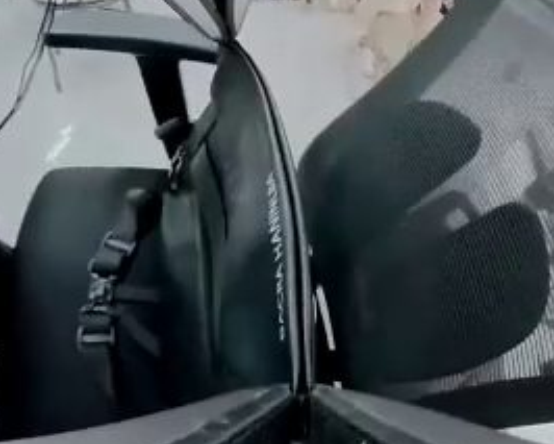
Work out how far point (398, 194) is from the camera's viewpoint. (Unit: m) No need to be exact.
0.4

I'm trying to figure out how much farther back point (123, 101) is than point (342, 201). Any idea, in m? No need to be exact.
0.9

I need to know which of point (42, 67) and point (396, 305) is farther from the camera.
point (42, 67)

